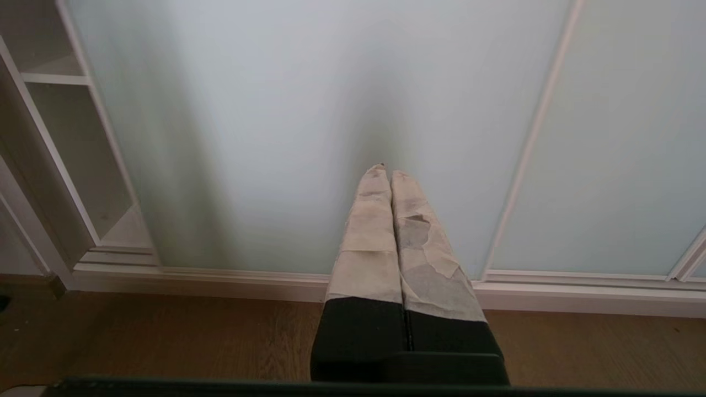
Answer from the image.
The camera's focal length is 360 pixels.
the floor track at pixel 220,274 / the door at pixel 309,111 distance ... 50 centimetres
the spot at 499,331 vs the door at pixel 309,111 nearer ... the door at pixel 309,111
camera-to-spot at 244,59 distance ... 60 centimetres
